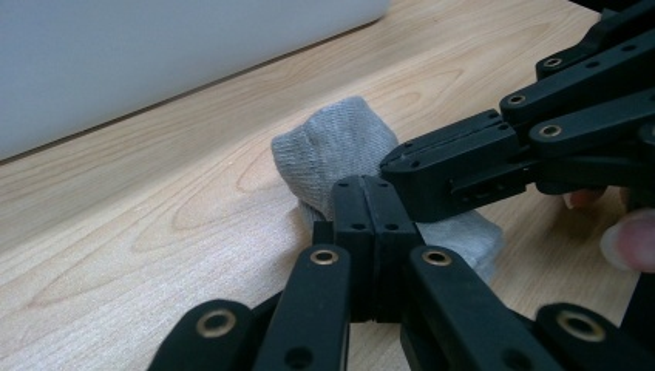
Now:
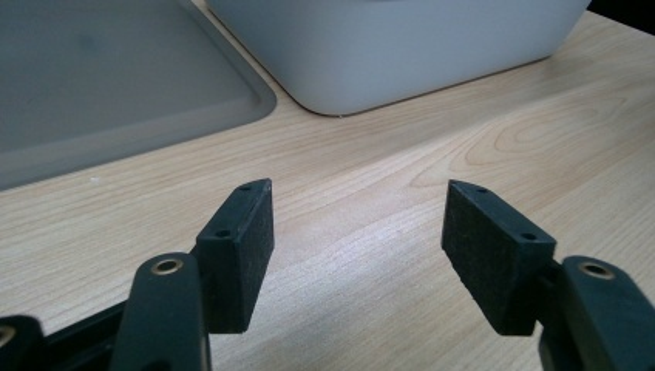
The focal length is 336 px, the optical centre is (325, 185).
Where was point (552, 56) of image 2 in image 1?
[386, 17]
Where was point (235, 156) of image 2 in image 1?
out of view
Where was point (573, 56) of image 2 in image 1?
[416, 15]
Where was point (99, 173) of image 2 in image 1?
out of view
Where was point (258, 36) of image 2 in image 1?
out of view
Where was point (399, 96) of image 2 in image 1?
[92, 120]
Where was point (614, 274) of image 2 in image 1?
on the gripper
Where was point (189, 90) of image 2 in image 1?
out of view
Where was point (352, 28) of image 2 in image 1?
out of view
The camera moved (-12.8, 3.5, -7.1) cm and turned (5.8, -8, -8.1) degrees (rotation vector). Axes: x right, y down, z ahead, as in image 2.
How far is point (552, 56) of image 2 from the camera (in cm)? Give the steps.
Match in image 1: (386, 17)
Lens distortion: small
Without the rotation = (386, 17) rotated by (-5.8, 8, 8.1) degrees = (453, 65)
Shift in x = 453 - 552 = -99 px
Pixels from centre = 453 - 325 = 128 px
Depth = (focal length * move right - pixels from centre * move ahead) / shift = (336 * (-12.8) - 128 * (-7.1)) / (-99) = (-4300.8 - (-908.8)) / (-99) = -3392 / (-99) = 34.3 cm
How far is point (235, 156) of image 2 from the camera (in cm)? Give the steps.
Match in image 1: out of view, so can't triangulate
Depth by eye ~ 17.9 cm
